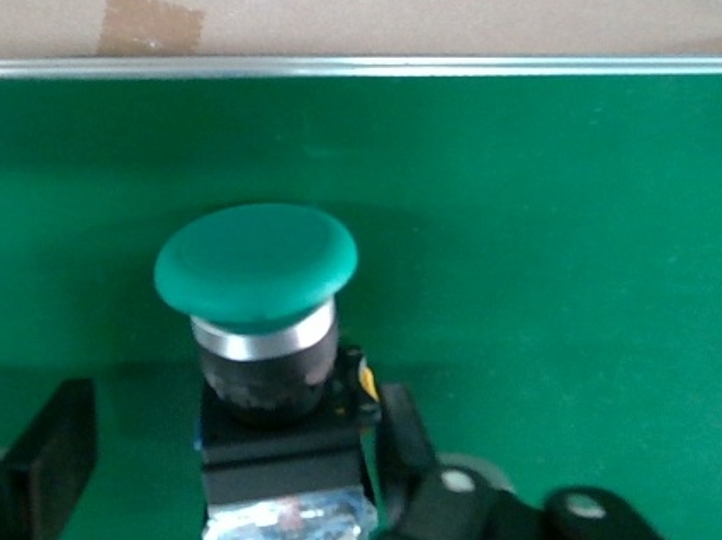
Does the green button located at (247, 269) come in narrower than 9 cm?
yes
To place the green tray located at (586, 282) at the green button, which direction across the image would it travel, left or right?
left
